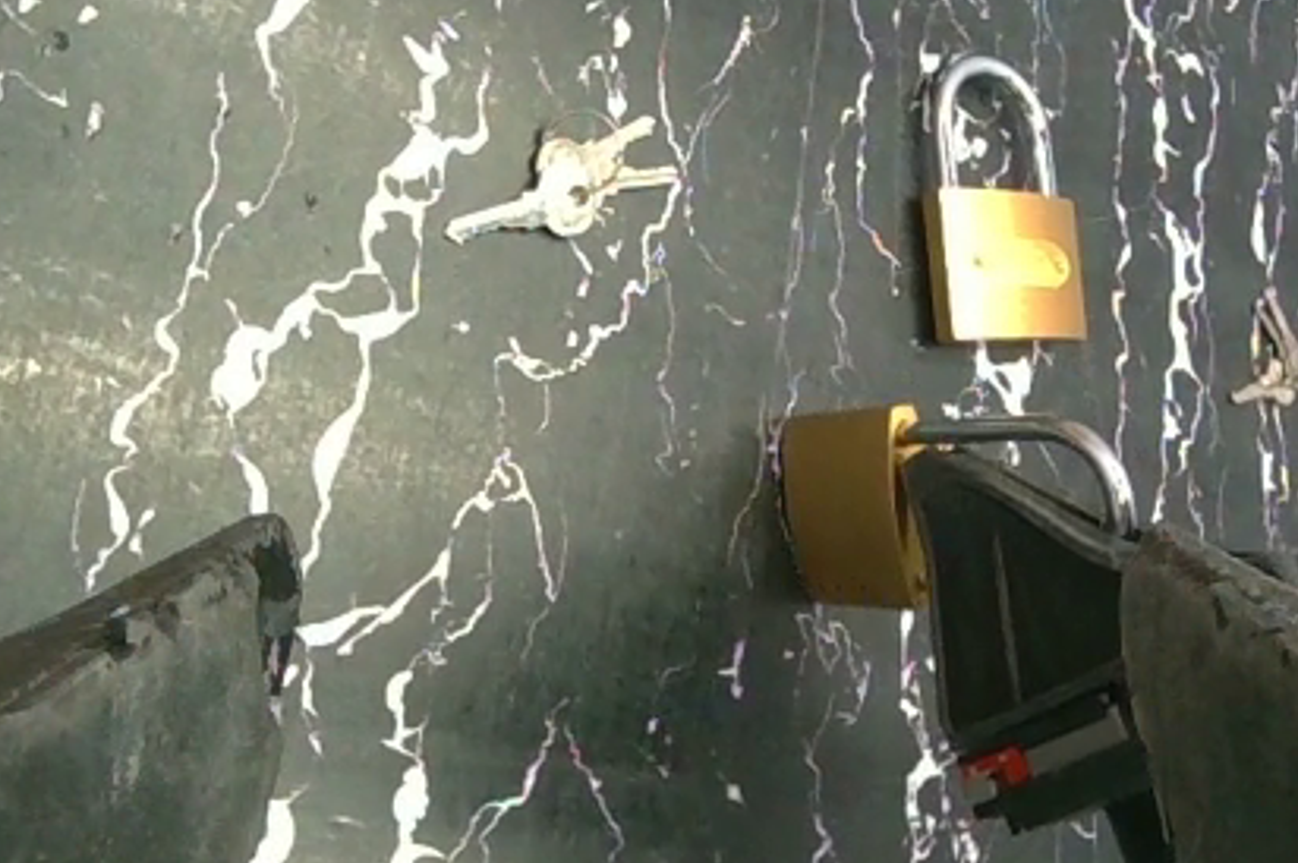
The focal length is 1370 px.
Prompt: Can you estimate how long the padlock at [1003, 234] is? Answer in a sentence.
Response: End to end, the padlock at [1003, 234] spans about 10.0 cm.

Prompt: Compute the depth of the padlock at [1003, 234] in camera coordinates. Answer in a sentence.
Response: The depth of the padlock at [1003, 234] is 45.4 cm.

